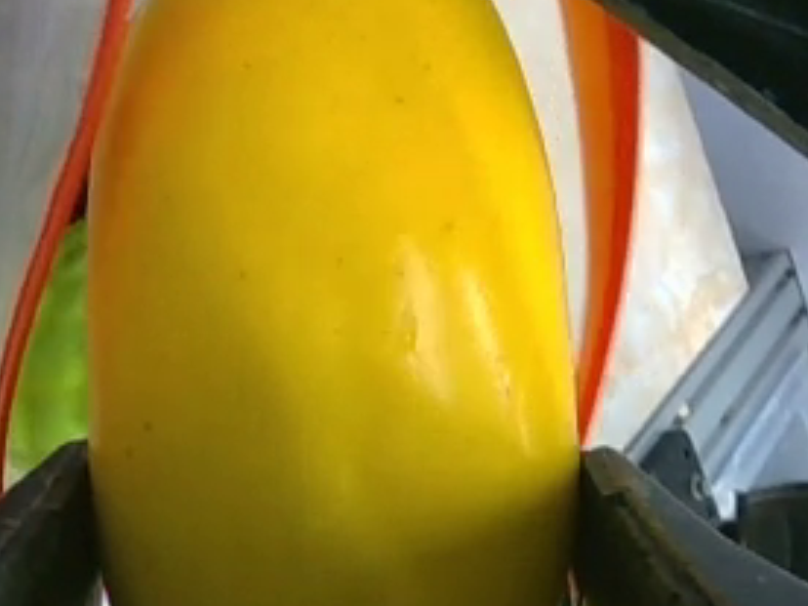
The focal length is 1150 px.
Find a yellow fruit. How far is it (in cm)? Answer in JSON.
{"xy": [329, 358], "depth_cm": 10.9}
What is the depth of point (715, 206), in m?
0.732
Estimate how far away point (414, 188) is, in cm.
11.0
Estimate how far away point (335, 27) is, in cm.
11.2
